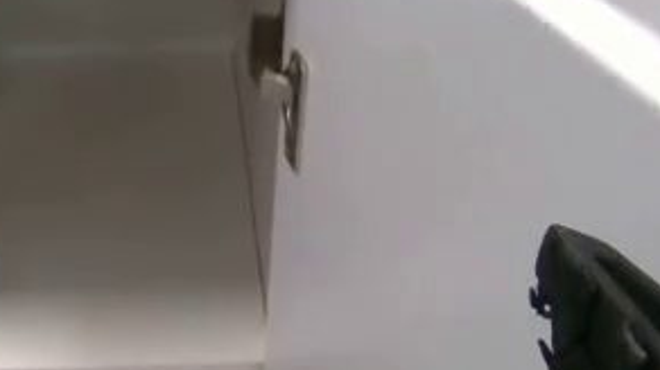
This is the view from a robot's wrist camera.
- Distance of pixel <145, 152> from the lens?
- Roughly 63 cm.
- How far is pixel <394, 215> from me, looking through this camera?
- Roughly 25 cm.
- Which has more distance from the camera: pixel <68, 43> or pixel <127, 276>?
- Pixel <68, 43>.
- What distance separates pixel <157, 141> from the camera?
- Roughly 64 cm.
- Quick one: depth of pixel <136, 355>?
- Roughly 48 cm.
- Work out how far pixel <157, 141> is from pixel <127, 276>.
- Roughly 16 cm.
- Tell me the distance from the camera to pixel <288, 314>.
- Roughly 43 cm.
- How far does pixel <288, 314> sit from pixel <145, 152>?
- Roughly 26 cm.
